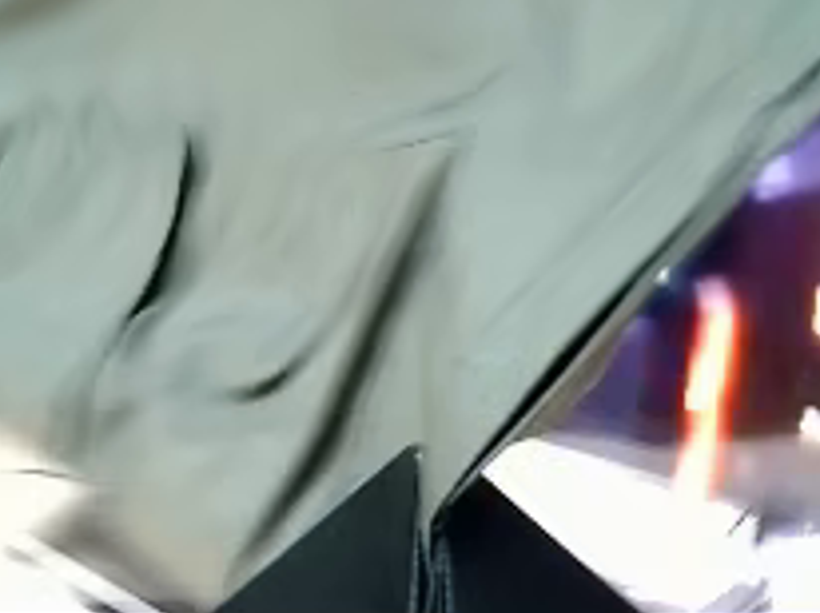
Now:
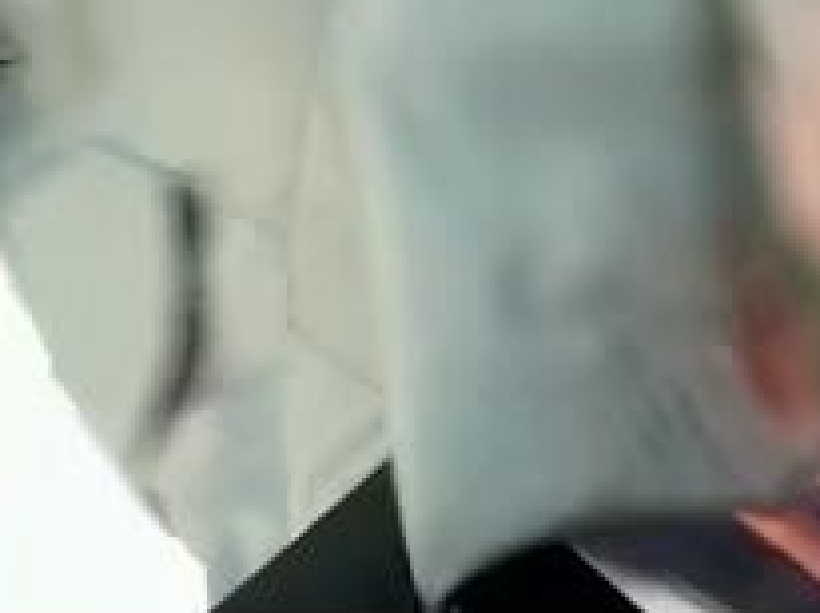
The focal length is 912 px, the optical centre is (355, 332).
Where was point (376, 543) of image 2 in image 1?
on the gripper
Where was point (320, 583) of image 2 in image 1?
on the gripper
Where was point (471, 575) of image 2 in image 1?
on the gripper
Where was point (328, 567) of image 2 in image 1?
on the gripper
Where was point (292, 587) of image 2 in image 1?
on the gripper
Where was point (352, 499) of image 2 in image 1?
on the gripper
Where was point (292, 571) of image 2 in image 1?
on the gripper
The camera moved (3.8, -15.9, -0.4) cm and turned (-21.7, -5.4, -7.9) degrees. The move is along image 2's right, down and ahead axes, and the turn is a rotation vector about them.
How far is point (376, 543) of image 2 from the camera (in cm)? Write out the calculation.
Same point in image 1: it moves with the camera, so can't triangulate
Depth by eye ≈ 12.2 cm
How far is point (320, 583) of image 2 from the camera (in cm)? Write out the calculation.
Same point in image 1: it moves with the camera, so can't triangulate
Depth by eye ≈ 11.0 cm
